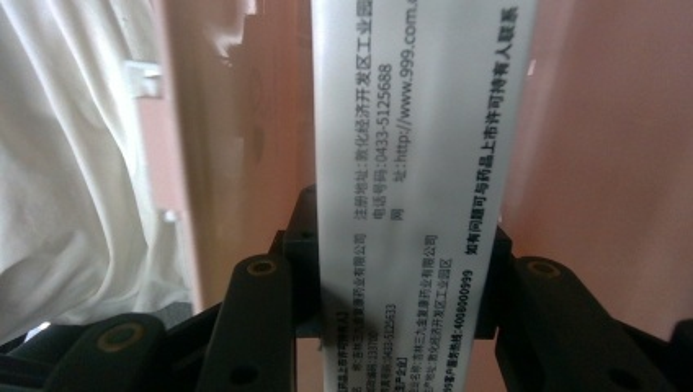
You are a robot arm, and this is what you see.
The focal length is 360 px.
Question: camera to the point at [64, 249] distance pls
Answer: Looks like 248 millimetres.

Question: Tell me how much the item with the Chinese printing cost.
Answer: I can't tell its price from the photo.

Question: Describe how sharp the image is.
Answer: The image is somewhat soft and grainy, though the larger printed text is still readable.

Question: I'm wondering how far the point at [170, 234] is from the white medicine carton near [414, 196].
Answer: Roughly 276 millimetres.

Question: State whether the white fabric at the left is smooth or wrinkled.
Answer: Wrinkled

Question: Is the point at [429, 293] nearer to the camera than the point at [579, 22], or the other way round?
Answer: Pretty sure it's the point at [429, 293].

